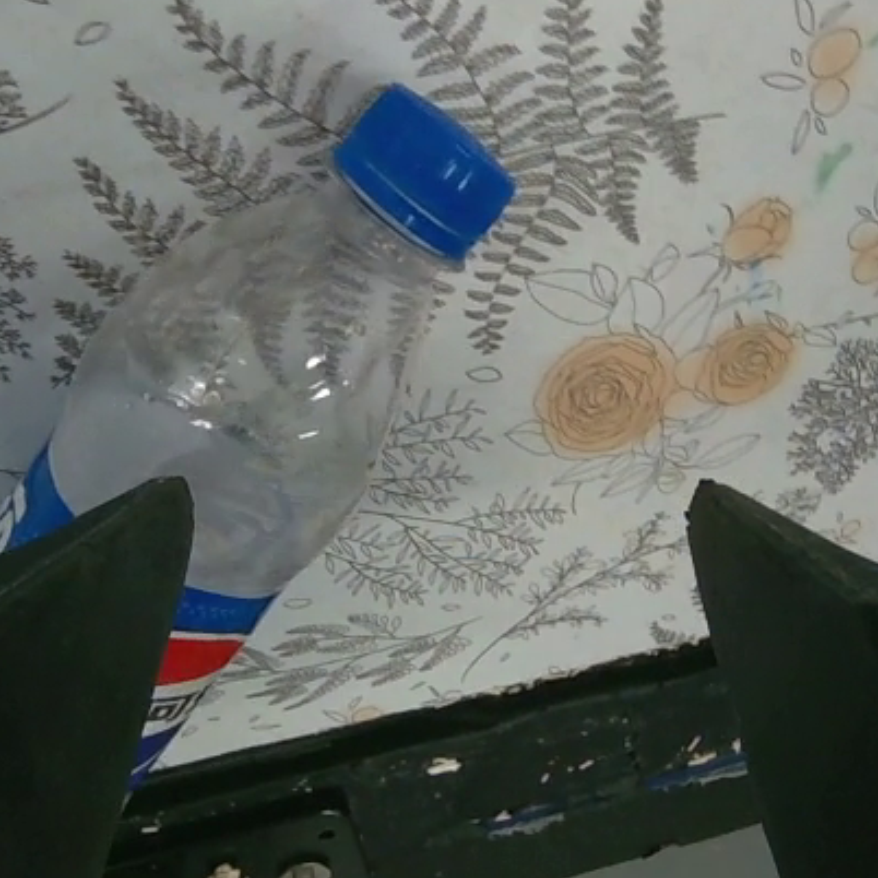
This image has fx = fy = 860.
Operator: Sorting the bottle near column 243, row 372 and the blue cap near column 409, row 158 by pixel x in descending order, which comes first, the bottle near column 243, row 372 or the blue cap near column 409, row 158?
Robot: the blue cap
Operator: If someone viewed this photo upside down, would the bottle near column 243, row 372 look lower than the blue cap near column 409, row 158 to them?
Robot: no
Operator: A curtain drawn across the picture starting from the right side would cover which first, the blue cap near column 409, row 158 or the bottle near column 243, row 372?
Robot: the blue cap
